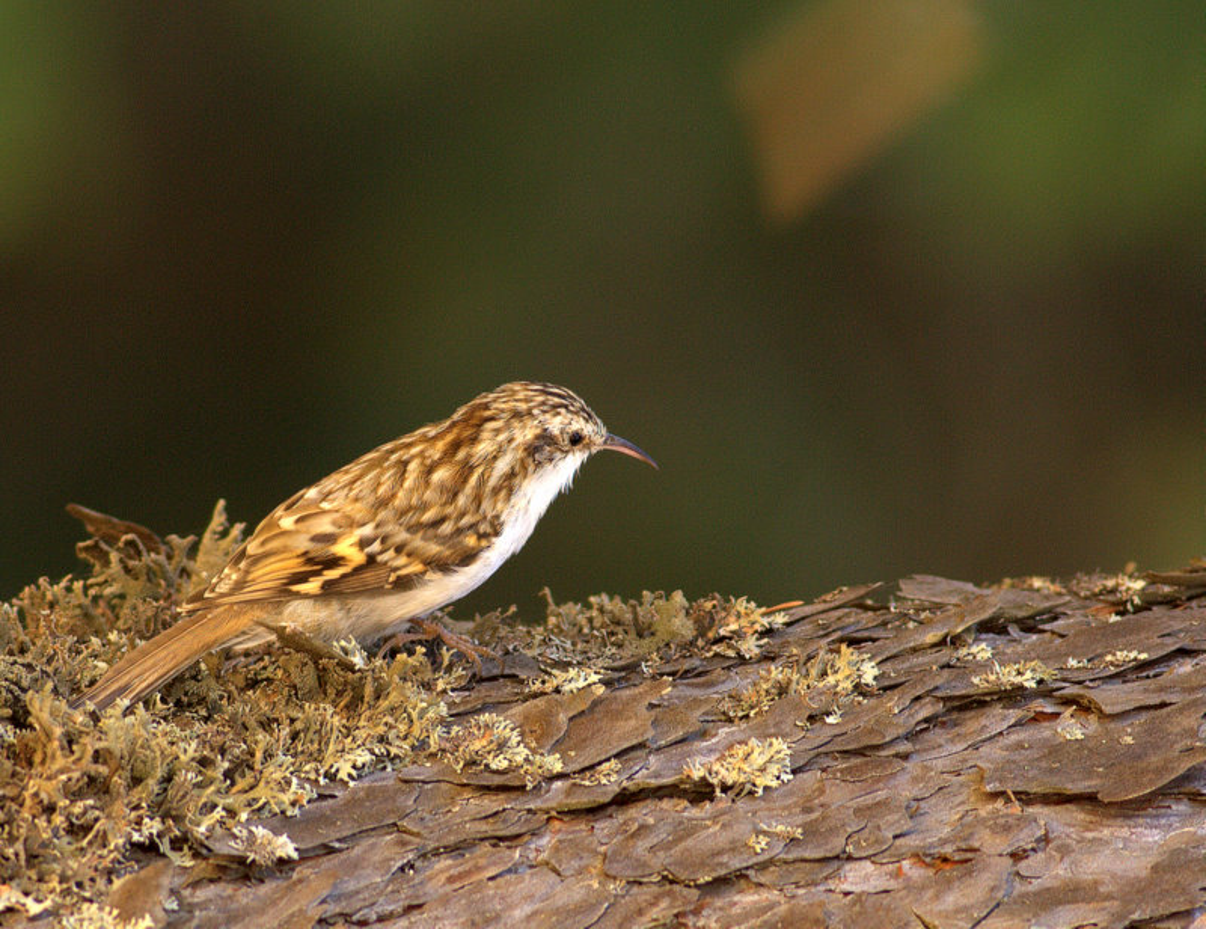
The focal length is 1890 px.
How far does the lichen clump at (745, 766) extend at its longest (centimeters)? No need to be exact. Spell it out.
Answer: Two centimetres.
